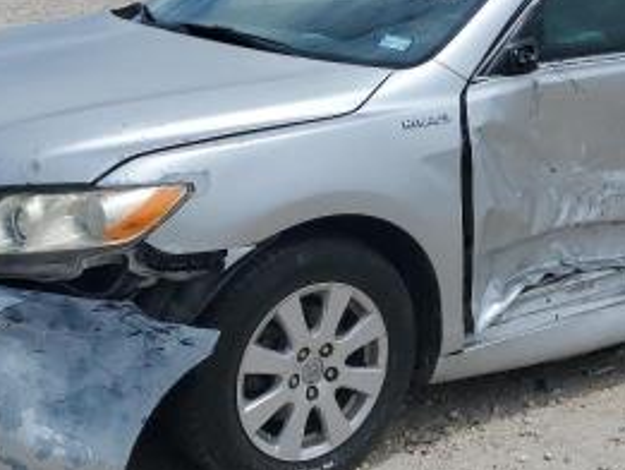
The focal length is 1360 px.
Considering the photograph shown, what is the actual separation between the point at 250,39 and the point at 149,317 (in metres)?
1.26

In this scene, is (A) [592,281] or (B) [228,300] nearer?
(B) [228,300]

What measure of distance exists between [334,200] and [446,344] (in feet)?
2.23

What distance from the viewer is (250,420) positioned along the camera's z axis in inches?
142

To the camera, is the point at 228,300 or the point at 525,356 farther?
the point at 525,356

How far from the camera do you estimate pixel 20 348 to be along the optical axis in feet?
10.8

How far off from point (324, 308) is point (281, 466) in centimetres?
45

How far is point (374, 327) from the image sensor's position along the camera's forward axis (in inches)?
150

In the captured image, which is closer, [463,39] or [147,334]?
[147,334]

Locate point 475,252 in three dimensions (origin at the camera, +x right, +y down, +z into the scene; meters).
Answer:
(0.49, 0.05, 4.03)

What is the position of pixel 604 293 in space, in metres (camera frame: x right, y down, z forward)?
(0.97, 0.19, 4.46)

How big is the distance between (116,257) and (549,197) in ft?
4.87

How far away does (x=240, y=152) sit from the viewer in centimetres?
352

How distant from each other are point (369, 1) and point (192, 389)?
151 centimetres

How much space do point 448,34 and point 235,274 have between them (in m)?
1.09

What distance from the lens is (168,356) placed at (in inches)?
134

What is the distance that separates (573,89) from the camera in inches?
166

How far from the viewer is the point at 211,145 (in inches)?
138

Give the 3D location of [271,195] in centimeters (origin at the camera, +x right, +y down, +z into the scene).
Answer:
(-10, -10, 351)

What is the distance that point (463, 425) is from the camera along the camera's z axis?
435 cm

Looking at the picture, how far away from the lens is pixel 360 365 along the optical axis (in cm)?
383
